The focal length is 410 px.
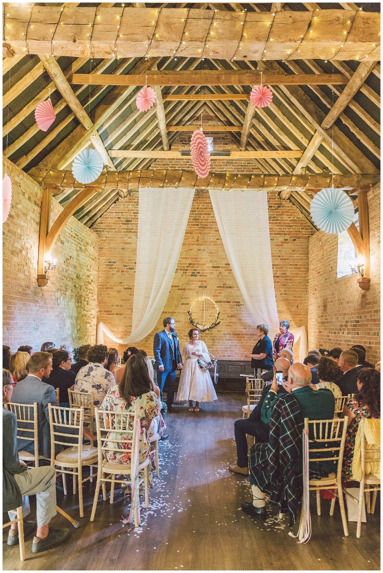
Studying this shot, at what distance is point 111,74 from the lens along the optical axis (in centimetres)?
531

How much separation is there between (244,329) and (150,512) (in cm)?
632

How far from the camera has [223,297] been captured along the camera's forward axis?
9.40m

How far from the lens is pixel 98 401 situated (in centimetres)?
373

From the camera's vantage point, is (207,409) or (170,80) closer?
(170,80)

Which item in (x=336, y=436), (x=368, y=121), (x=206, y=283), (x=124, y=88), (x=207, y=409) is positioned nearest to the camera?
(x=336, y=436)

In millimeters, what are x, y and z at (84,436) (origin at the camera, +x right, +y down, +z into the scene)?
(-916, 1280, 3508)

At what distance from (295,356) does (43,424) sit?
700cm

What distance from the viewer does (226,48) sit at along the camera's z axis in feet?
10.4

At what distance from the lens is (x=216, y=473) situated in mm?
4055

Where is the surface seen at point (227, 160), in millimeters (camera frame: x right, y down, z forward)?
(837, -2954, 9641)

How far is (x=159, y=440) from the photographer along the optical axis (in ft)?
16.8

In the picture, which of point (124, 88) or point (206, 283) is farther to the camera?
point (206, 283)

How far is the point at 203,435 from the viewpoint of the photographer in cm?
538

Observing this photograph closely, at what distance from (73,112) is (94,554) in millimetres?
5103

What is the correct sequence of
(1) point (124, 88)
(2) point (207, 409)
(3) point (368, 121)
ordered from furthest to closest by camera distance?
1. (2) point (207, 409)
2. (1) point (124, 88)
3. (3) point (368, 121)

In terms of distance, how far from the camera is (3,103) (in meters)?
4.48

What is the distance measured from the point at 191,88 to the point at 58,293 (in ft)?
14.8

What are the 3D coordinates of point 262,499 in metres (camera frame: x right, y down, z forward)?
(0.55, 1.64, 3.18)

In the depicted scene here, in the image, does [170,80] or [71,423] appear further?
[170,80]

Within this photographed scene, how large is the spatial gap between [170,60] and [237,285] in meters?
4.81

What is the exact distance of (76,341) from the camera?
8.03 m

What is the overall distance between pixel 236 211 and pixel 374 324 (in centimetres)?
270
